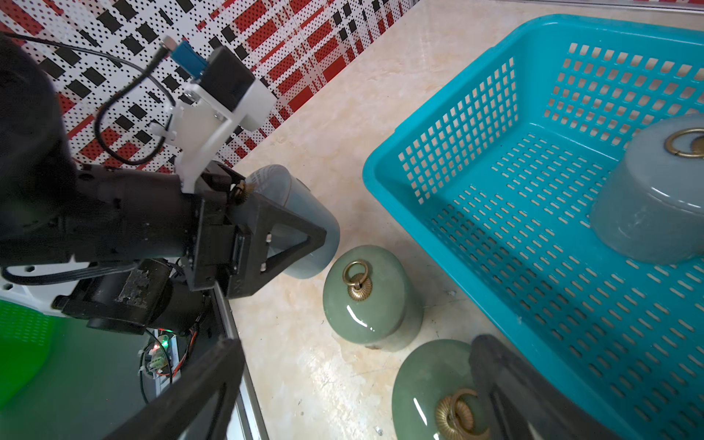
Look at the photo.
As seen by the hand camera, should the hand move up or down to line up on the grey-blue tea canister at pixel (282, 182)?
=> up
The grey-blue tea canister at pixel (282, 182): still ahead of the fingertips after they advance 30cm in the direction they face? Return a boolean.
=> false
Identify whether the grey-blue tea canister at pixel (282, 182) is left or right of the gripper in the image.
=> left
